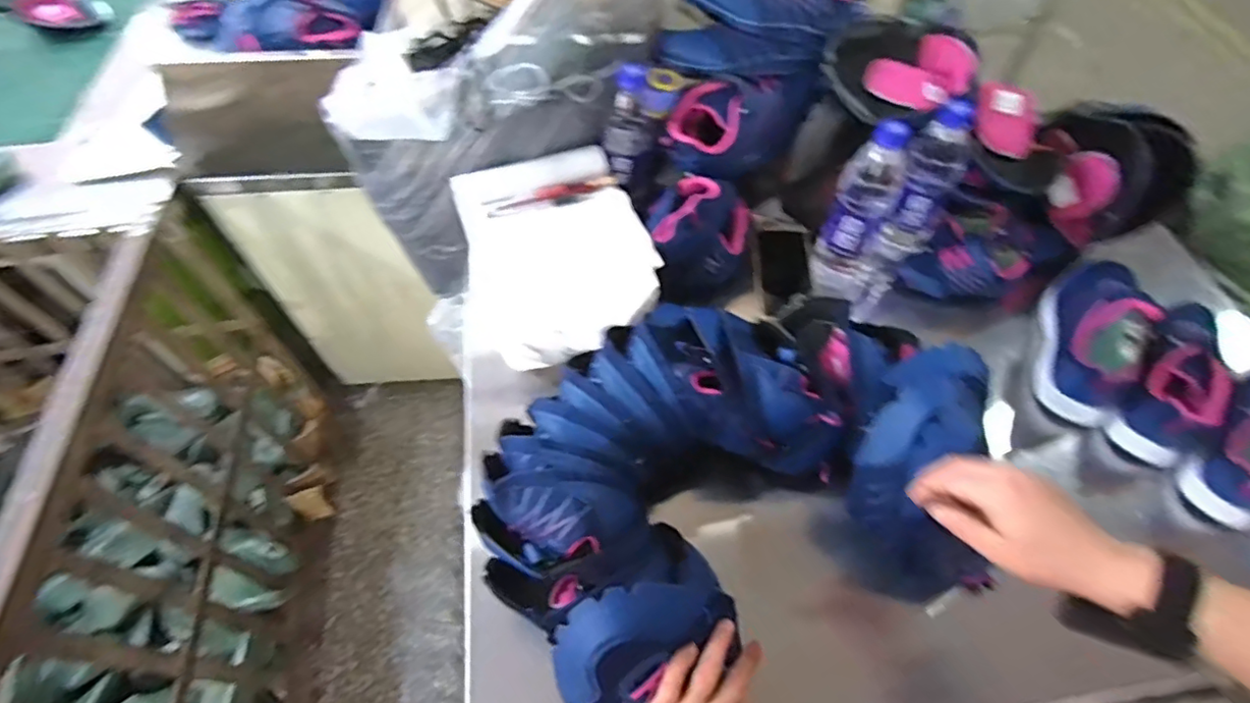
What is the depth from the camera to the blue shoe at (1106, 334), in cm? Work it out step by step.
Edge pixels: (1120, 263), (1054, 418)
Actual size parallel to the image plane ≈ 19.4 cm
Size in the image = √((1120 - 1054)² + (418 - 263)²) = 168 px
Focal length ≈ 600 px
Depth = focal length · actual size / size in the image = 600 · 19.4 / 168 = 69.3 cm
